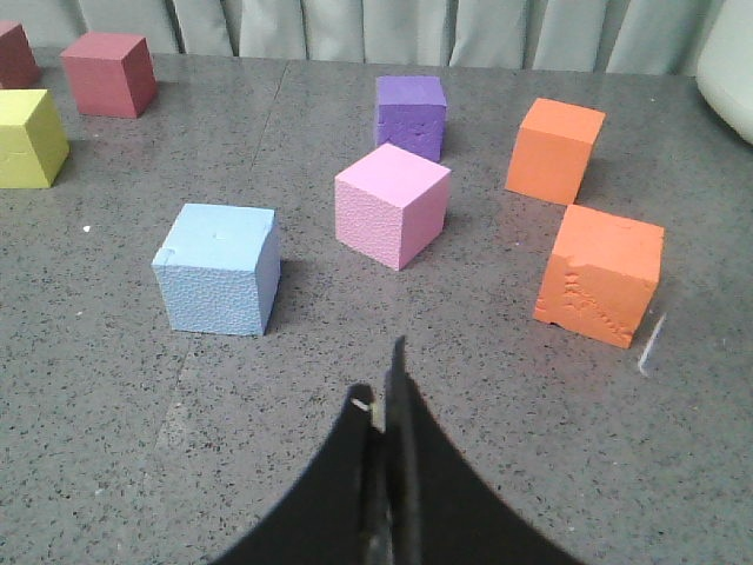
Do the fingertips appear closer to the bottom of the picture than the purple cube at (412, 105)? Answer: yes
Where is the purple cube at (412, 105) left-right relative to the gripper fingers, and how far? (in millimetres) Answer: 28 right
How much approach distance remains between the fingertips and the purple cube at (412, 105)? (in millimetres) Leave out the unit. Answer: 418
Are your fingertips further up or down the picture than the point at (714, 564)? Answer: up
